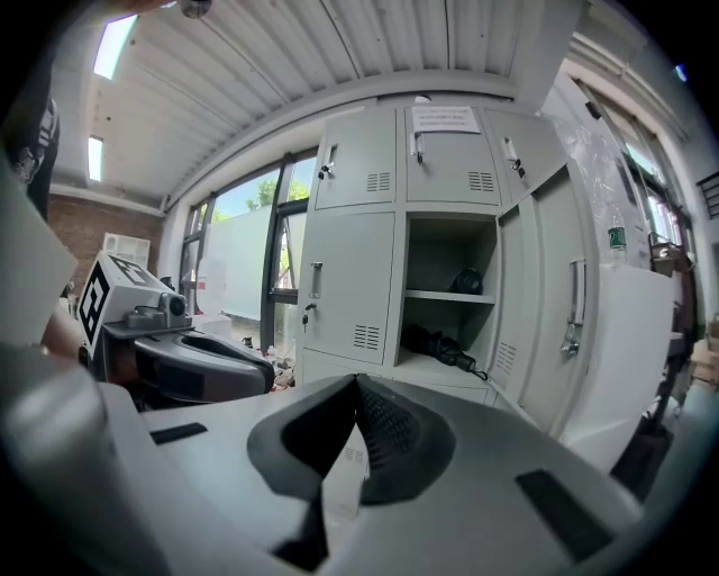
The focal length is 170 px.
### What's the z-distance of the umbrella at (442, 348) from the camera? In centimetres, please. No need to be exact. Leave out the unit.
46

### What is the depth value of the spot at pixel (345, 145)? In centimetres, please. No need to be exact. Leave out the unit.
49

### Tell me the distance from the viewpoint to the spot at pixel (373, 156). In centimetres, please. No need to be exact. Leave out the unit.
46

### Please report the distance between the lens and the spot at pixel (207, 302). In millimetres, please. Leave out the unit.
1058

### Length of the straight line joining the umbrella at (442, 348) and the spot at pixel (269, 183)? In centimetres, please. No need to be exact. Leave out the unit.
217

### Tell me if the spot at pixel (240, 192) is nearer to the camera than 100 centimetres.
No

